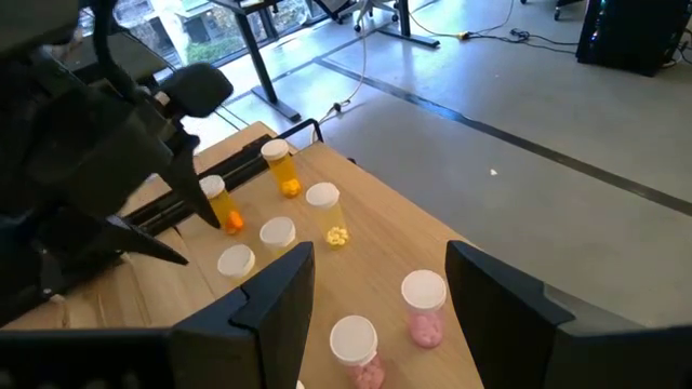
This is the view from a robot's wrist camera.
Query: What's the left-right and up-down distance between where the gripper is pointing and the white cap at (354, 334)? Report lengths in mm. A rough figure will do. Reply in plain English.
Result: Translate 10 mm to the left and 87 mm down.
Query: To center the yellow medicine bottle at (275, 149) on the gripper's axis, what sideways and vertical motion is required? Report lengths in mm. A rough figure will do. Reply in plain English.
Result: The sideways and vertical offset from the gripper's axis to the yellow medicine bottle at (275, 149) is 88 mm to the left and 24 mm down.
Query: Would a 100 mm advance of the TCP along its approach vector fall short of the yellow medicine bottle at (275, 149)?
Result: Yes.
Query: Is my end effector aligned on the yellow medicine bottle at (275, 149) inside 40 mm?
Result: No.
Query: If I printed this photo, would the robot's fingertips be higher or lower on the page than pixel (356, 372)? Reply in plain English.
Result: In the photo, the robot's fingertips appear higher than pixel (356, 372).
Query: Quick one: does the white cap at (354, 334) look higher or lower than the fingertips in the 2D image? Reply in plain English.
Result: In the 2D image, the white cap at (354, 334) appears lower than the fingertips.
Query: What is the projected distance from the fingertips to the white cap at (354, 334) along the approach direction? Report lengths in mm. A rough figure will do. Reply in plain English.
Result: 61 mm more.
